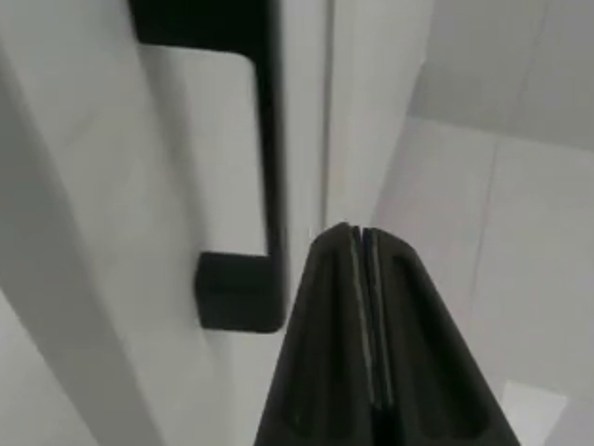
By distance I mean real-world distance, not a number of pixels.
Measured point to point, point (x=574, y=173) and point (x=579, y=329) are 35.3cm apart.
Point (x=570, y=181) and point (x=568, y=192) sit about 3.2cm from each other.
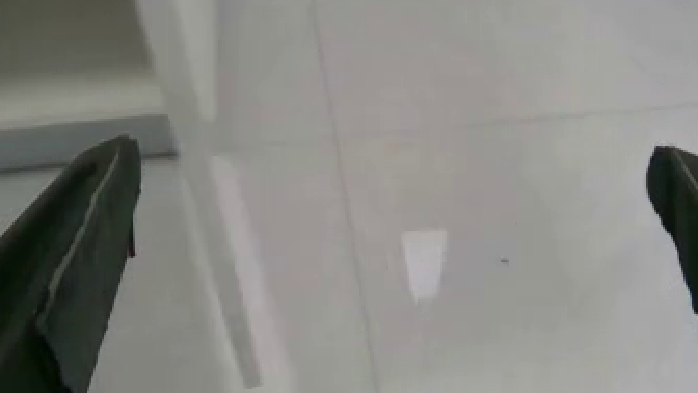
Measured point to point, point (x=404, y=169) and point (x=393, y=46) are 25.7cm apart.
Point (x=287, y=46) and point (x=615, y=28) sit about 54.1cm from each other.
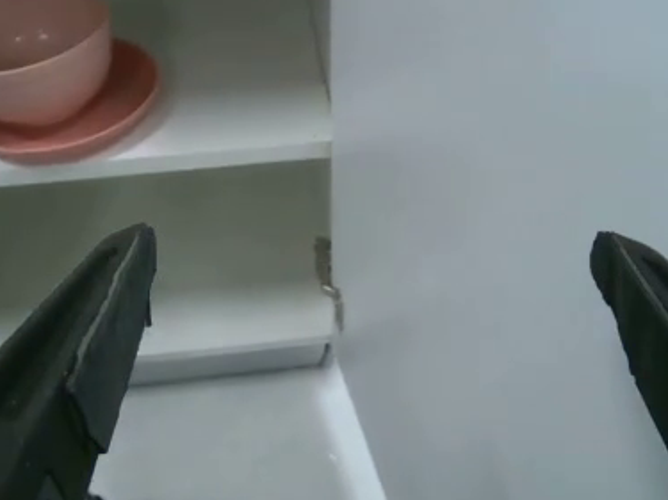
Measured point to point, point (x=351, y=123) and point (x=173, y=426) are 50.3cm apart.
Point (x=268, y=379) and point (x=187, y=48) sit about 43.8cm from each other.
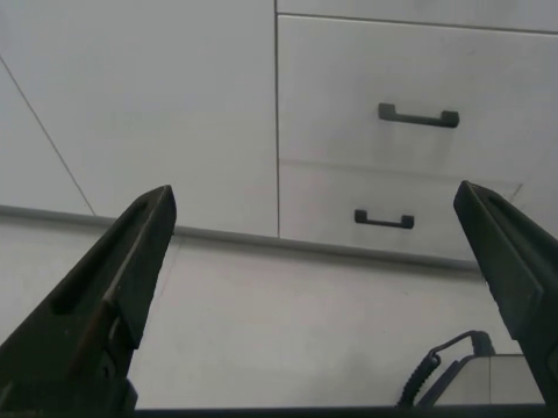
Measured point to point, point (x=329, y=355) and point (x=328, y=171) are 35.6cm apart.
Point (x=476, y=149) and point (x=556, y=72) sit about 12.9cm from each other.
